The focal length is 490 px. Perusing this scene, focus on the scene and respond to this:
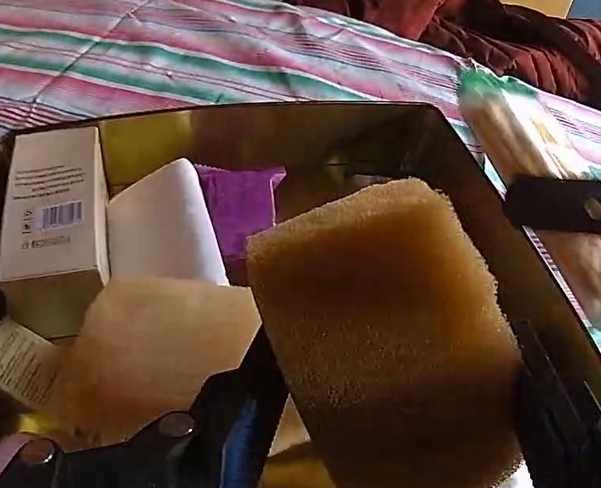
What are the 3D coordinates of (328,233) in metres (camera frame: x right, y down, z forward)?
(0.006, -0.002, 0.097)

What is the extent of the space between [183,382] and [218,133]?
0.557 feet

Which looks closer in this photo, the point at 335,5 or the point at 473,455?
the point at 473,455

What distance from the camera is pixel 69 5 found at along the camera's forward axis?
1.441 ft

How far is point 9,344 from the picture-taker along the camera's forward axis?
18.7 centimetres

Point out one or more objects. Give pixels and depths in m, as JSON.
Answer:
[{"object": "white block", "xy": [162, 222], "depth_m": 0.240}, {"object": "white carton", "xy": [50, 226], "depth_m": 0.206}, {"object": "gold box", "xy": [325, 130], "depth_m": 0.300}, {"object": "pale sponge", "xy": [150, 361], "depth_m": 0.157}, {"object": "rust-red jacket", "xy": [524, 34], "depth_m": 0.544}, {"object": "yellow-brown sponge", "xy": [381, 337], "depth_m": 0.092}]

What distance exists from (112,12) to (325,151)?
300 mm

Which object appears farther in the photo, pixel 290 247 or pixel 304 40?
pixel 304 40

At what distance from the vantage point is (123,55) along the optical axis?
0.387 m

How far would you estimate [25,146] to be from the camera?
0.234m

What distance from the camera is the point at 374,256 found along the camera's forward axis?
0.095 meters

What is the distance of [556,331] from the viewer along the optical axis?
21.6 centimetres

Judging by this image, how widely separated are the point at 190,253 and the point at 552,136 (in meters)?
0.162

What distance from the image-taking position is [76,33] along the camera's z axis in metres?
0.403

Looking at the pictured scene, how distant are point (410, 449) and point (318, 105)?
23.0 cm

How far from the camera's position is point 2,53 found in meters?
0.375

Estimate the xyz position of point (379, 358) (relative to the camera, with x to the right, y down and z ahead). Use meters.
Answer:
(0.015, 0.022, 0.092)

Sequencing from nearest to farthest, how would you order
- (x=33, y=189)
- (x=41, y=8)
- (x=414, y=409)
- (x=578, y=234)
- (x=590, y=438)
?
1. (x=590, y=438)
2. (x=414, y=409)
3. (x=578, y=234)
4. (x=33, y=189)
5. (x=41, y=8)
